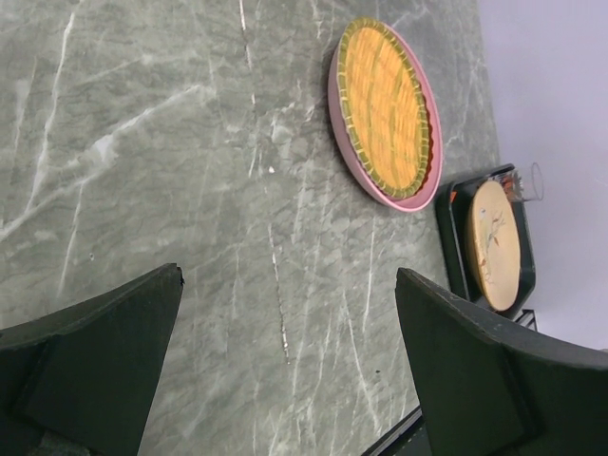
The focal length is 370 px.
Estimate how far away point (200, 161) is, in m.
0.247
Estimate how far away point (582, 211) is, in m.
0.662
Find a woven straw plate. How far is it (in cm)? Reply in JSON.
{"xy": [385, 114], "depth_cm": 39.3}
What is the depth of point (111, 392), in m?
0.096
